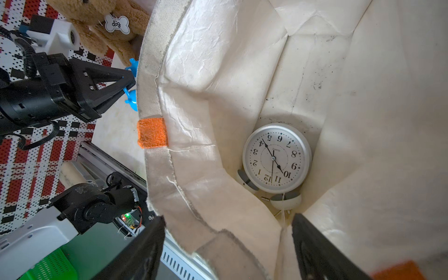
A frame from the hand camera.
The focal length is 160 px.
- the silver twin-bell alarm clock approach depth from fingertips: 15.2 centimeters
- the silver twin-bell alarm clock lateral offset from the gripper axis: right by 8.2 centimeters
